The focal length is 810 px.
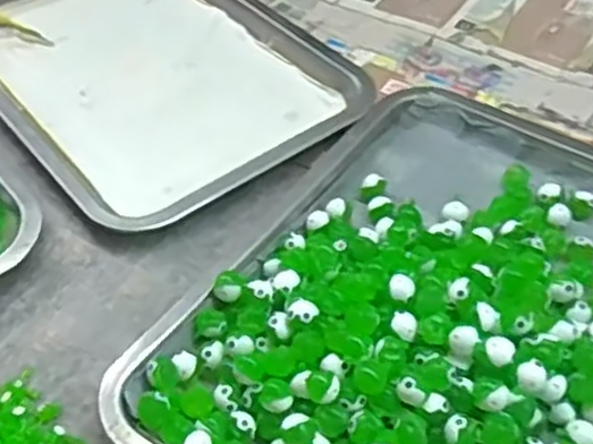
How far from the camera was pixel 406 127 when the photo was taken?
0.529 m

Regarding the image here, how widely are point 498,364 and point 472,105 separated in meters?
0.206

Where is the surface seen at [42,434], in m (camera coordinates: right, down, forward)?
(-0.120, 0.100, 0.373)

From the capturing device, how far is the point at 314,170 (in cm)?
48.4

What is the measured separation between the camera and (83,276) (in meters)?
0.449

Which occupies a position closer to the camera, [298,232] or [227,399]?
[227,399]

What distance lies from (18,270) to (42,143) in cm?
9.0

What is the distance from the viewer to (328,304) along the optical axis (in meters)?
0.402

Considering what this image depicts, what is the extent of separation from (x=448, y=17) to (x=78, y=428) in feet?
1.345

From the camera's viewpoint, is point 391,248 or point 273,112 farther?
point 273,112

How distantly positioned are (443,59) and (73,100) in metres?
0.266

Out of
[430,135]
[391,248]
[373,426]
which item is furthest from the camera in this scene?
[430,135]

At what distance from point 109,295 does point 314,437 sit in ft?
0.475

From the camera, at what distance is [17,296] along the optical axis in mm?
440

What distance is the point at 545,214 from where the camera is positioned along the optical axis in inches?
18.41

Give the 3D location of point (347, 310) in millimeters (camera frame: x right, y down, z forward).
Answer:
(24, 43, 392)

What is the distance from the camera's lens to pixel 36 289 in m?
0.444

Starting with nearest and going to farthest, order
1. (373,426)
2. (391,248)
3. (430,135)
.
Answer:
(373,426) → (391,248) → (430,135)

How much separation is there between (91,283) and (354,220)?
154mm

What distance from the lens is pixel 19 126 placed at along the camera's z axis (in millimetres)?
505

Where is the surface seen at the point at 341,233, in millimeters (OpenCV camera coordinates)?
(25, 7, 452)

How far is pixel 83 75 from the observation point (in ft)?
1.895

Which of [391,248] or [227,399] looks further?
[391,248]
